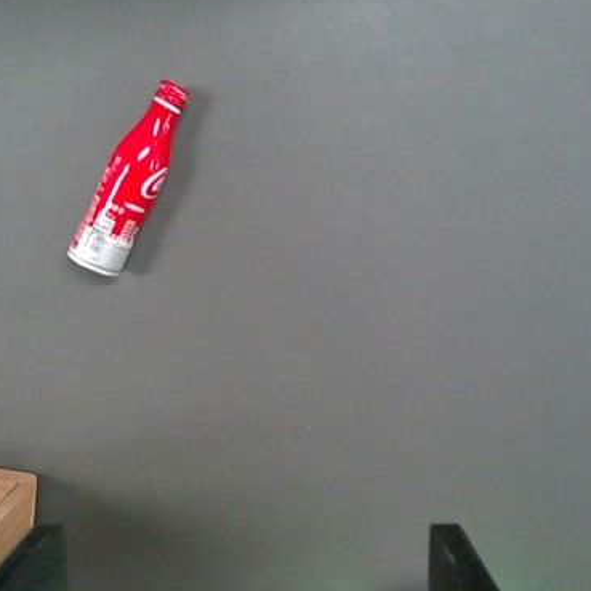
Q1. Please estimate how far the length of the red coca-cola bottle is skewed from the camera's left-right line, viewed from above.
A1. 60 deg

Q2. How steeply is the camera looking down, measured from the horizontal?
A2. 82 deg

